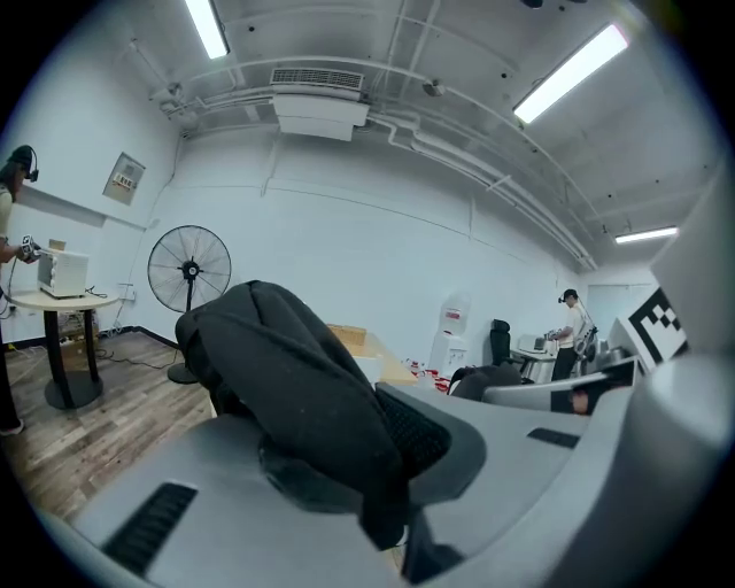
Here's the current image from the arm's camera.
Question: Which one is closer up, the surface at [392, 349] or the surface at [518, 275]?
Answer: Pretty sure it's the surface at [392, 349].

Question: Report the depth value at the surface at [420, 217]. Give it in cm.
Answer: The camera is 201 cm from the surface at [420, 217].

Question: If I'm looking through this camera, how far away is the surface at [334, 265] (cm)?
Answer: It's about 186 cm away.

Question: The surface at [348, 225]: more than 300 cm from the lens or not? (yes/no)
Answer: no

